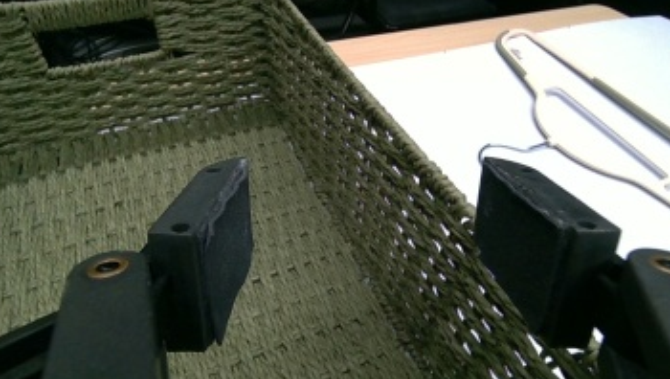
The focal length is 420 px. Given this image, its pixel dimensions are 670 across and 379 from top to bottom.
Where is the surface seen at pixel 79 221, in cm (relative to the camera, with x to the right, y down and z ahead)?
(-17.9, 2.2, 29.0)

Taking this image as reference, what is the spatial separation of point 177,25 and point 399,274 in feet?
0.82

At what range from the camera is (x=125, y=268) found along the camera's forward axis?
0.07 meters

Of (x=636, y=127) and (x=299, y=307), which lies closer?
(x=299, y=307)

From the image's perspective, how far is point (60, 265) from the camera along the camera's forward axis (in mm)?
265

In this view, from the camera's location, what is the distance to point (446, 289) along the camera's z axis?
0.19m

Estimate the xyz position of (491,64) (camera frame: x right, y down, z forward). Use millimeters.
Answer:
(191, -153, 503)

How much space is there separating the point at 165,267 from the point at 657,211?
1.308 feet

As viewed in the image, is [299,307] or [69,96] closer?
[299,307]

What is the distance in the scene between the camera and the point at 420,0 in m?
1.15

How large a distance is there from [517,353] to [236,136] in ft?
0.92

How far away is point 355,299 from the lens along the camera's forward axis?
259 millimetres

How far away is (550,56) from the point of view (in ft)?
1.71

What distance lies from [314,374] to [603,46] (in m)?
0.57

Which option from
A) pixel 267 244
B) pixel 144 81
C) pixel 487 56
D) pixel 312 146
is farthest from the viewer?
pixel 487 56

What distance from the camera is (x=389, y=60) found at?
494 millimetres

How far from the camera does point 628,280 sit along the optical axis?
2.77 inches

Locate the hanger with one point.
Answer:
(623, 140)
